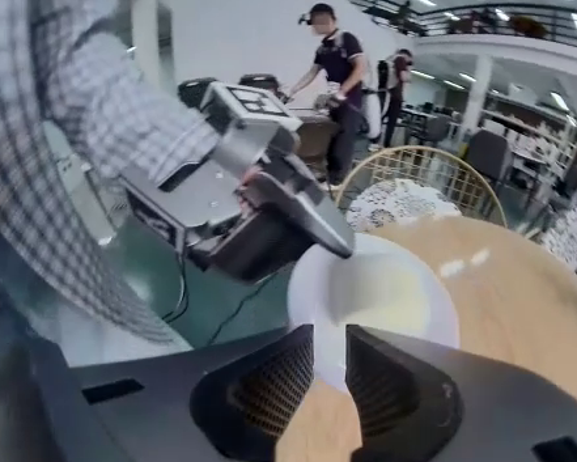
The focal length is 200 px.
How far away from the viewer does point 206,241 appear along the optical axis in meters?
0.150

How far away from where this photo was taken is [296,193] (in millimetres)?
148

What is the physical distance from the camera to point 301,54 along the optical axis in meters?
2.470

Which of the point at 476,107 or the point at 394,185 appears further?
the point at 476,107

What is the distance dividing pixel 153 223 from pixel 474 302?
288 millimetres

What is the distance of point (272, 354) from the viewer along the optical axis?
0.074 metres

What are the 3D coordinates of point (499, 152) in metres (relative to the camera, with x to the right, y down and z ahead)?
(1.771, -0.704, 1.052)

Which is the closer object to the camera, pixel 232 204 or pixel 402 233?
pixel 232 204

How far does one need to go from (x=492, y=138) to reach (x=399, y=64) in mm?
1543

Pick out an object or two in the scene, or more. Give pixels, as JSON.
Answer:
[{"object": "plate", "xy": [377, 295]}]

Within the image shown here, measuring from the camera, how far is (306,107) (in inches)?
120.00

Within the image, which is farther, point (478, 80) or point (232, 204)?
point (478, 80)

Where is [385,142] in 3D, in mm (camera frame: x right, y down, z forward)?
(1490, -1434, 2732)

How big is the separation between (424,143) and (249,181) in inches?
138.34

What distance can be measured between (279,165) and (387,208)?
50.0 centimetres

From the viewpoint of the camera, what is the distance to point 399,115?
2.310 m

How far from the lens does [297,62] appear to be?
2534mm

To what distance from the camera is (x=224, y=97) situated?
0.142 metres
